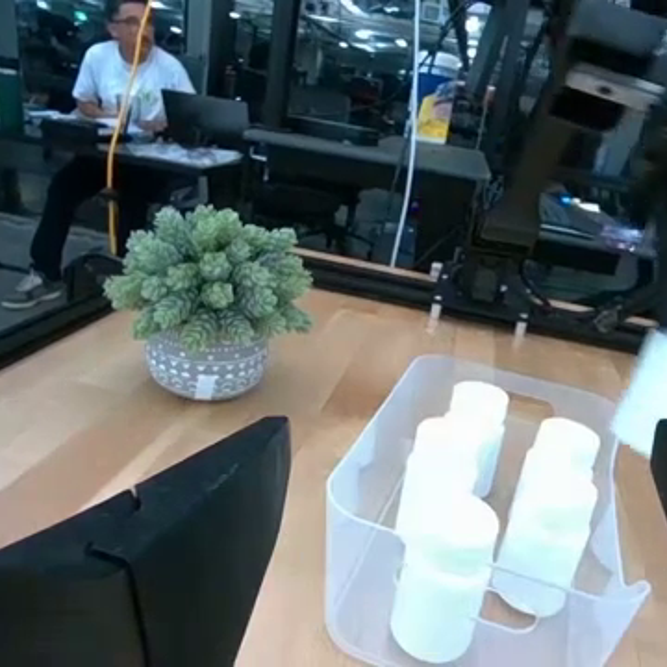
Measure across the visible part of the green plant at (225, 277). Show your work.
Real span ≈ 14.6 cm
Opposite edges: (106, 283), (307, 273)
Span in pixels = √((307 − 106)² + (283 − 273)²) = 201 px
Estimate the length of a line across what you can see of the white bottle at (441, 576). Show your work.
Real span ≈ 3.6 cm
Opposite edges: (402, 568), (485, 587)
Span in pixels = √((485 − 402)² + (587 − 568)²) = 85 px
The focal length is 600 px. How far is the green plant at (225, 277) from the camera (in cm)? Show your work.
Distance from the camera = focal length × real span ÷ span in pixels = 600 × 14.6 ÷ 201 = 43.6 cm
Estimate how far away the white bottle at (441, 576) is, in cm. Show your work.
Distance from the camera = focal length × real span ÷ span in pixels = 600 × 3.6 ÷ 85 = 25.4 cm
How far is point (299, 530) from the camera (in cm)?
34.8
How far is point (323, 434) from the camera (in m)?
0.452
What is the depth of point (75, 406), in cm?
43.0
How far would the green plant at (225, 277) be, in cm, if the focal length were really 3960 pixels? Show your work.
Distance from the camera = focal length × real span ÷ span in pixels = 3960 × 14.6 ÷ 201 = 287.6 cm
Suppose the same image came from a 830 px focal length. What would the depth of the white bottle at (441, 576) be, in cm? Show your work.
Distance from the camera = focal length × real span ÷ span in pixels = 830 × 3.6 ÷ 85 = 35.2 cm
